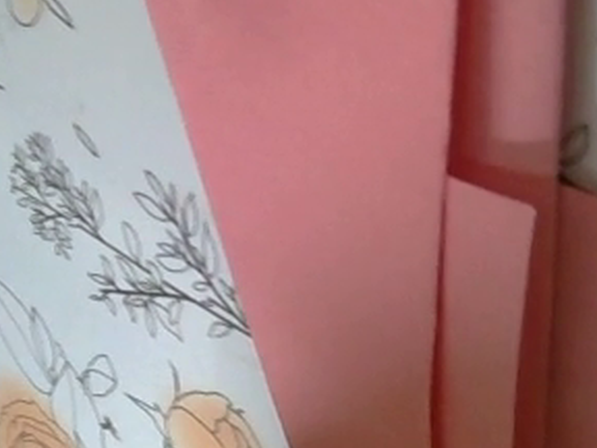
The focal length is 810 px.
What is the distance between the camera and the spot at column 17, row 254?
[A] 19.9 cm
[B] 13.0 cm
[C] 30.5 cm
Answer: B
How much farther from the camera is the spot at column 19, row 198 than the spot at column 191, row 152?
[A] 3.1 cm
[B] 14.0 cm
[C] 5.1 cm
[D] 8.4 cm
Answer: A
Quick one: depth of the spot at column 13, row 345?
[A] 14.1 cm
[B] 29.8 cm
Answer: A
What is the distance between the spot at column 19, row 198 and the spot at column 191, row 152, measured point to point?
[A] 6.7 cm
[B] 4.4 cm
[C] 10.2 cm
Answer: B
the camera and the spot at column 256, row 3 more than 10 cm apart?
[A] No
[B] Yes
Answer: A
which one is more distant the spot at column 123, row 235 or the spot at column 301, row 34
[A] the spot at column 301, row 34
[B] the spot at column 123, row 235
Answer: B
